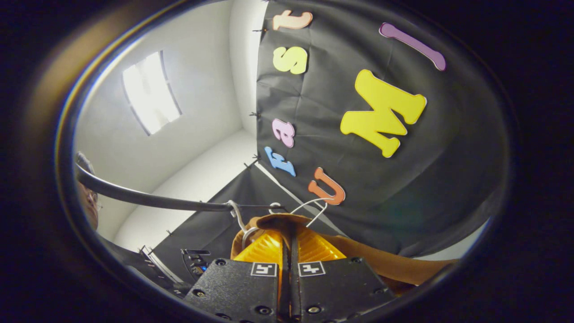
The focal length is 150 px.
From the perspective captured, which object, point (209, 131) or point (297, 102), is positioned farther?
point (209, 131)

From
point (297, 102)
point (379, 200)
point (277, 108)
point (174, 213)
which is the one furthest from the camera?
point (174, 213)

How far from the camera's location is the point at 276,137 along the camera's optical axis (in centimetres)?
109.6

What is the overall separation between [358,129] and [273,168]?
37.18 inches

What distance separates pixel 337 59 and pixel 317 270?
716mm

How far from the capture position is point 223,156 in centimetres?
226.4

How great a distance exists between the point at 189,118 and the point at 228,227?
1734 mm

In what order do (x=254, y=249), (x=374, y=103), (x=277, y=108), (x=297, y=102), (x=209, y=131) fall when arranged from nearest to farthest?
(x=254, y=249) → (x=374, y=103) → (x=297, y=102) → (x=277, y=108) → (x=209, y=131)

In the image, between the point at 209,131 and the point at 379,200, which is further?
the point at 209,131

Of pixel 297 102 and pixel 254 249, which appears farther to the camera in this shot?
pixel 297 102

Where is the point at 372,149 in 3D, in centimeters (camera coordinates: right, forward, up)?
(36.6, 54.8, 7.7)

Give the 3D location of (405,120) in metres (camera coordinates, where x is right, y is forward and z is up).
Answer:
(0.432, 0.380, 0.185)

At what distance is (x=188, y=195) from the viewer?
1.785 m

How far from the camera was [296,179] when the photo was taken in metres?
1.127

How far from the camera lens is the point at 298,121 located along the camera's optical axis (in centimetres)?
82.5

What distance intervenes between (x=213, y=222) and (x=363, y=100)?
1687mm

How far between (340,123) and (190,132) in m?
2.120

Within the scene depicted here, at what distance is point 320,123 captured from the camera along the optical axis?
712 millimetres

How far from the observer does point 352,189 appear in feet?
2.418

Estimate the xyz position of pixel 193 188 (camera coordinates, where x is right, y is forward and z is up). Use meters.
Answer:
(-1.481, 1.879, -0.415)

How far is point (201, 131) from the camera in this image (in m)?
1.928

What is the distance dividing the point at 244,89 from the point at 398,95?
6.260 feet

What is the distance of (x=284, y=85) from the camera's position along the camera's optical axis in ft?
2.444
